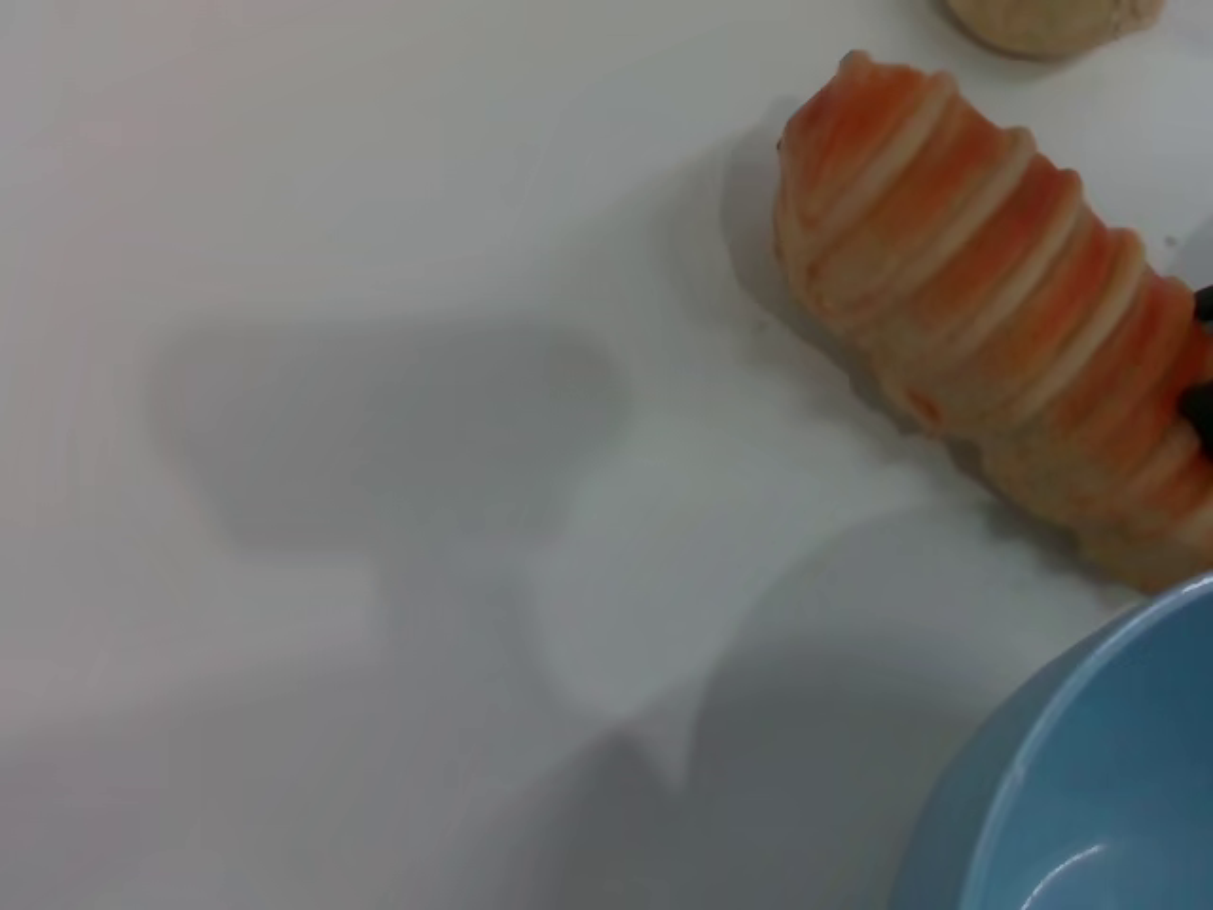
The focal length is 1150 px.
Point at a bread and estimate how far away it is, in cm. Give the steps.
Pixel: (1013, 321)
Endpoints: (928, 428), (1103, 224)
Span in the image = √((1103 − 928)² + (428 − 224)²) = 269 px
Real span ≈ 5.5 cm
Distance = focal length × real span / span in the image = 1150 × 5.5 / 269 = 23.5 cm
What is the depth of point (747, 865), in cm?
23.7
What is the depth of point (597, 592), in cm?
25.2
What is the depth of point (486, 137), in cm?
28.8
